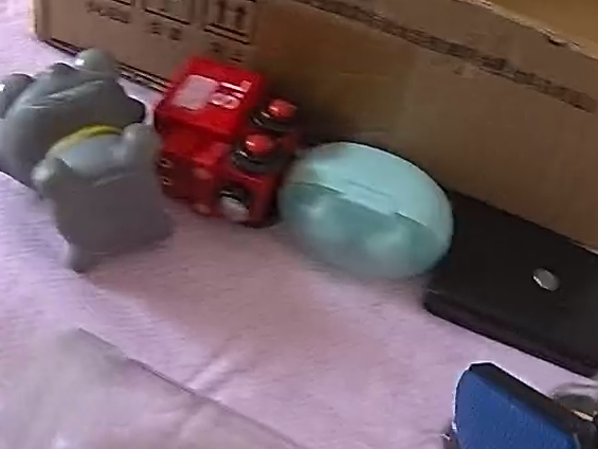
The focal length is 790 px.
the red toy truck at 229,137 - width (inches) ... 1.9
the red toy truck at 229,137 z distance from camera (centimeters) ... 25.8
